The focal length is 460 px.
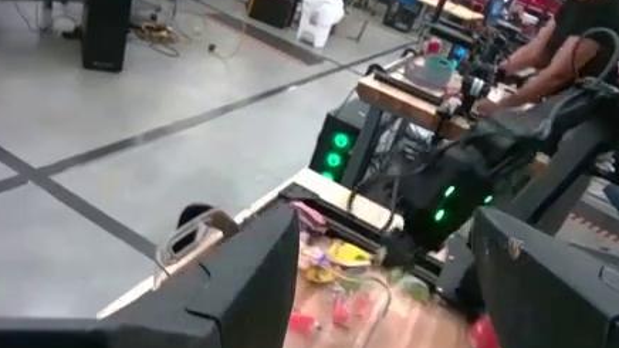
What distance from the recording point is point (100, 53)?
3290 millimetres

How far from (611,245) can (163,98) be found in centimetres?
320.0

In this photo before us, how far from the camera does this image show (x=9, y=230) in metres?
1.840

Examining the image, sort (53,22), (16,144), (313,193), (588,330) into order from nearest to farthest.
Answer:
(588,330) → (313,193) → (16,144) → (53,22)

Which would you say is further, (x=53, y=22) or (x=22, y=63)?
(x=53, y=22)

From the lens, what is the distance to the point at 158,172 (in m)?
2.467

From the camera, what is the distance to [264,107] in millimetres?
3602

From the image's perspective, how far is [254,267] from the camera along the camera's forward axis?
0.074 meters

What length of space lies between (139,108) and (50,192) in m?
1.054

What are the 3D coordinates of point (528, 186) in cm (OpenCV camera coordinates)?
(34.1, 2.0, 68.7)

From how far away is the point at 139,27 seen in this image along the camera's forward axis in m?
4.105

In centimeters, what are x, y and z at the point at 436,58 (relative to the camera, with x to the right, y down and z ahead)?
(62.6, -56.4, 218.7)

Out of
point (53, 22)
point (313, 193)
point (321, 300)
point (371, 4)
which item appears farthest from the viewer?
point (371, 4)

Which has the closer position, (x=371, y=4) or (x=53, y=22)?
(x=53, y=22)

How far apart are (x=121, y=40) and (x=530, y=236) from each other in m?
3.618

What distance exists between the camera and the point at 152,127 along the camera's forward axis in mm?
2850

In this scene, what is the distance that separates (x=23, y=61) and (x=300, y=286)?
3172 millimetres

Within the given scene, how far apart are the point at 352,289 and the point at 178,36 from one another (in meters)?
4.248

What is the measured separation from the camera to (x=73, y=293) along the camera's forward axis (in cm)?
167.4

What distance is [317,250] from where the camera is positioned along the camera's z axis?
0.741 meters

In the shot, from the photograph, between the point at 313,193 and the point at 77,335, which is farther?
the point at 313,193

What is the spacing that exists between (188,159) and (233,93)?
115.5 centimetres

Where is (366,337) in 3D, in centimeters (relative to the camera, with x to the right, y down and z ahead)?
(8.1, 22.6, 64.5)
